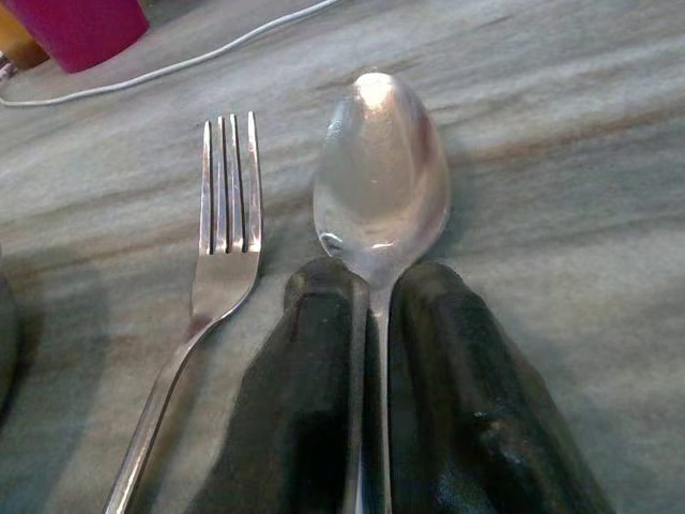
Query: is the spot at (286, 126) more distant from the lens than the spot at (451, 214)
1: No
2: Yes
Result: 2: Yes
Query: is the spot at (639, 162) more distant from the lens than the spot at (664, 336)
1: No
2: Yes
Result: 2: Yes
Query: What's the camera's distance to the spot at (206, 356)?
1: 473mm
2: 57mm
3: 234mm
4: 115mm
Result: 4: 115mm
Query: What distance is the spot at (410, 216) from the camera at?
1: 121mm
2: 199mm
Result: 1: 121mm
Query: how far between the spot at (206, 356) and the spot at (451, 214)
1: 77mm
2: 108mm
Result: 1: 77mm
